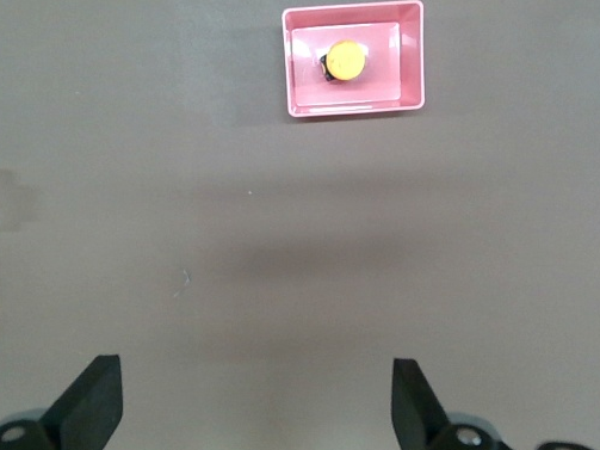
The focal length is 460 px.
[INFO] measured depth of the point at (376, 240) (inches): 23.5
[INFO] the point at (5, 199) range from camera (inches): 22.5
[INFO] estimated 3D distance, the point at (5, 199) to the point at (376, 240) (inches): 18.6
